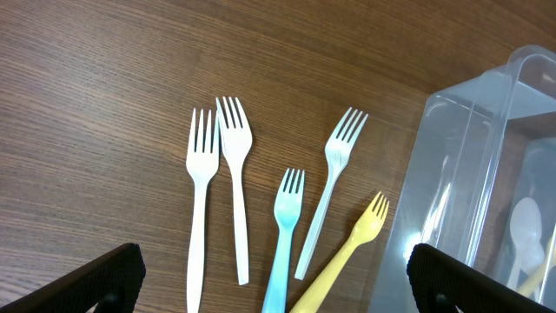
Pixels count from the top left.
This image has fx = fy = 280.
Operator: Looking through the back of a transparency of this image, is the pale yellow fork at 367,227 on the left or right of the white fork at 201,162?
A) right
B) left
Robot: B) left
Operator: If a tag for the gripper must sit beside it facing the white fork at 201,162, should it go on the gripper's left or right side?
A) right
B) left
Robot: B) left
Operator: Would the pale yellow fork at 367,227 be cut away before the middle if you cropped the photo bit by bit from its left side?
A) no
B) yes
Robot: A) no
